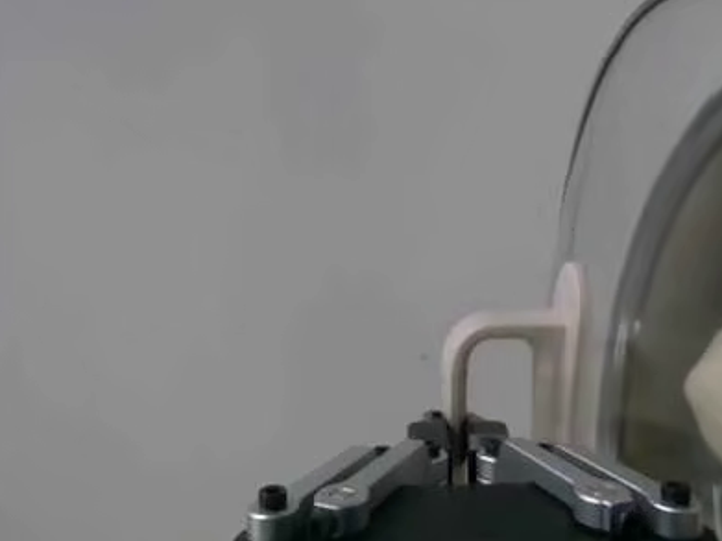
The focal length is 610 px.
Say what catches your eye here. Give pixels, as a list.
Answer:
- glass lid [713,253]

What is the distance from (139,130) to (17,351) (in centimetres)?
23.8

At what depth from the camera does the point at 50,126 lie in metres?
0.559

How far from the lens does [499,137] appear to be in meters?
0.508

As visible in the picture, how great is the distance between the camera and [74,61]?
0.546 m

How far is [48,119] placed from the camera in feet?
1.833

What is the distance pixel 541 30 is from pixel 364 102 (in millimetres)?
158

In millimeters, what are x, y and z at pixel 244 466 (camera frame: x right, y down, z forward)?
(-109, 186, 585)

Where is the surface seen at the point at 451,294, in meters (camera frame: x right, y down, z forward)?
(0.081, 0.021, 0.535)

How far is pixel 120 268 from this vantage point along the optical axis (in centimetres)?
57.0

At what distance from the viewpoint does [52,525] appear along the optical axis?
0.619 m

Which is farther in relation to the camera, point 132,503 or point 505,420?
point 132,503

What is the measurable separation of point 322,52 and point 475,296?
0.802 feet

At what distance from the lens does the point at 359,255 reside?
21.23 inches

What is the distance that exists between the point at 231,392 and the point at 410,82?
32.2cm

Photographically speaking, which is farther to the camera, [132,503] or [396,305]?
[132,503]

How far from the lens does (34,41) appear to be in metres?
0.547
